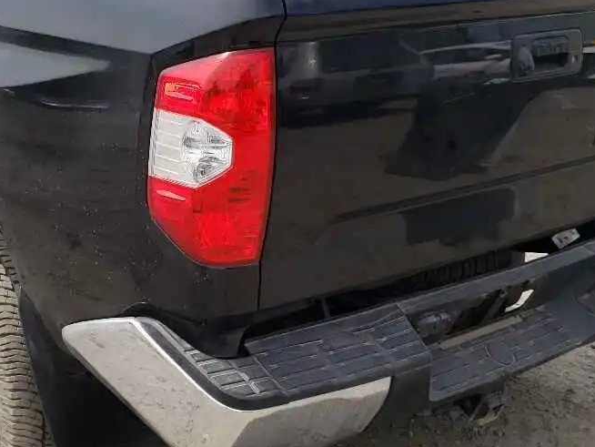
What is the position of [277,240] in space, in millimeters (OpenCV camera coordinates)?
(-44, 36, 2382)

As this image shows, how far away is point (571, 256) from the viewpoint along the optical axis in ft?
10.4

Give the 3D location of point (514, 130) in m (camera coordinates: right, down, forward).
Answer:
(0.53, -0.23, 2.78)

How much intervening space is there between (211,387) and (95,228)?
17.6 inches

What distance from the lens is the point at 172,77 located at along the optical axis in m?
2.26

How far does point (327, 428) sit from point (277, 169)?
602 mm

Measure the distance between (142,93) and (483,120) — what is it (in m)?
0.86

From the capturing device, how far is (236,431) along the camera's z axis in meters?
2.34

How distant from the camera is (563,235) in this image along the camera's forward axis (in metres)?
3.37

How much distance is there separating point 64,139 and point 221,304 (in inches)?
20.9

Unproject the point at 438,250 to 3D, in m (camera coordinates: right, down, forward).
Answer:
(0.34, 0.06, 2.75)

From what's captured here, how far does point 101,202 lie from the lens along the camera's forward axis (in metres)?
2.43

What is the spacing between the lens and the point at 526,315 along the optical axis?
10.3 feet

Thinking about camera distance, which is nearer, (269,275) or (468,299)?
(269,275)

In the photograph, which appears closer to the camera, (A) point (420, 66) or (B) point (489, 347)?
(A) point (420, 66)

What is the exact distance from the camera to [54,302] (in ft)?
8.69

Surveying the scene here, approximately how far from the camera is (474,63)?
103 inches

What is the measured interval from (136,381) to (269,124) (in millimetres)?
661

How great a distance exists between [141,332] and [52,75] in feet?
2.06

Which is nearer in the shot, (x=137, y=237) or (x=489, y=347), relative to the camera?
(x=137, y=237)

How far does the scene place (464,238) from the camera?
2.80 meters
